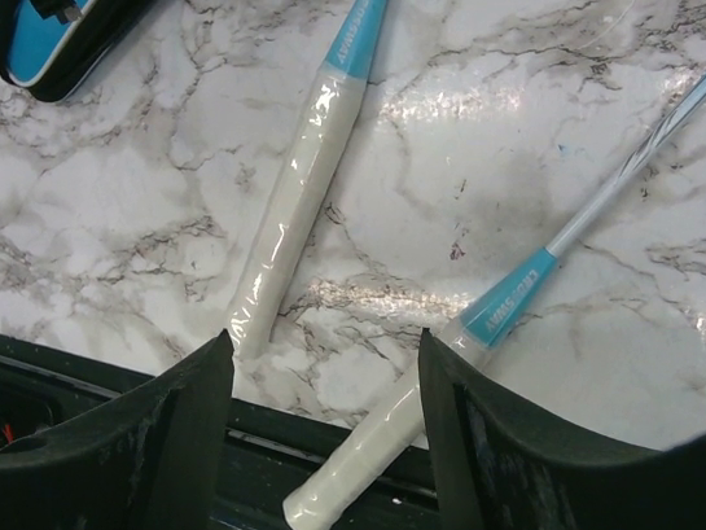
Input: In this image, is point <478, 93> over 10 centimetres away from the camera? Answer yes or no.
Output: yes
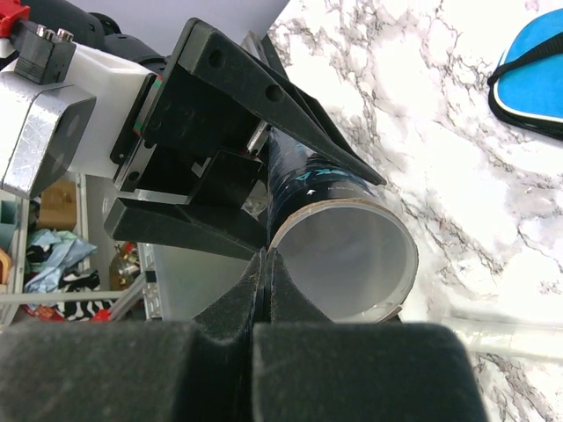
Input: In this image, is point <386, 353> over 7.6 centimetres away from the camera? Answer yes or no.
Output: no
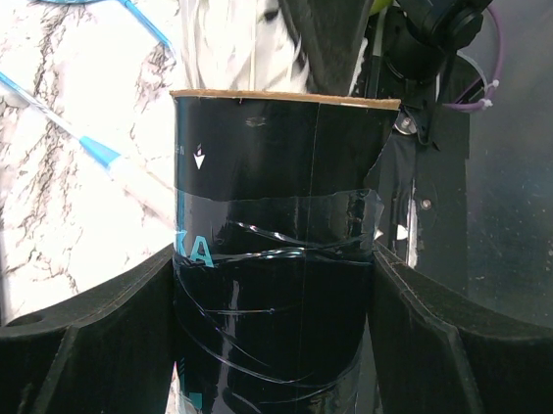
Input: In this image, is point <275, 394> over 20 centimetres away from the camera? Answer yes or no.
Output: no
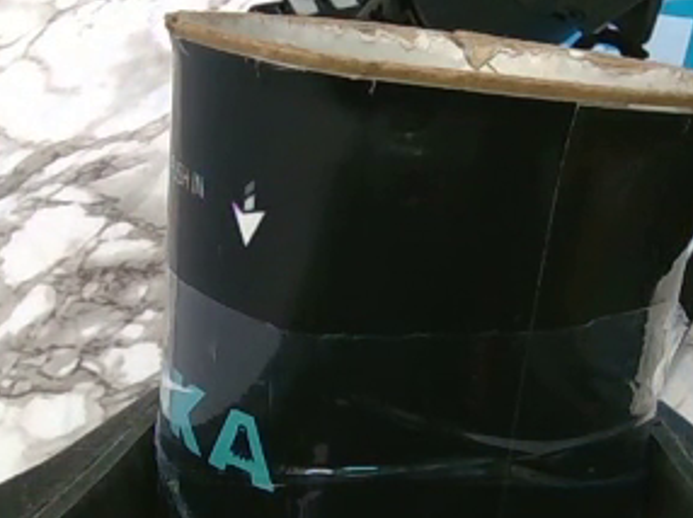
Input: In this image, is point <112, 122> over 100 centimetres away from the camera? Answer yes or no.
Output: no
